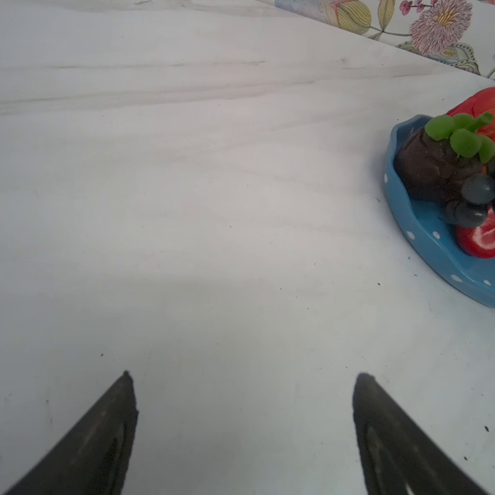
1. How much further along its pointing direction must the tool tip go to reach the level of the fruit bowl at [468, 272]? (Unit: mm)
128 millimetres
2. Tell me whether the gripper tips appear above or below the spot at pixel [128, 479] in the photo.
above
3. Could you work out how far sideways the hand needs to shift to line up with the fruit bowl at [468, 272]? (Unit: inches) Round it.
right 7 inches
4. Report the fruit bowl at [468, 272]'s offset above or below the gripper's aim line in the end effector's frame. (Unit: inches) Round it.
down 2 inches
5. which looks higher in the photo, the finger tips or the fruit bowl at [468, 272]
the fruit bowl at [468, 272]
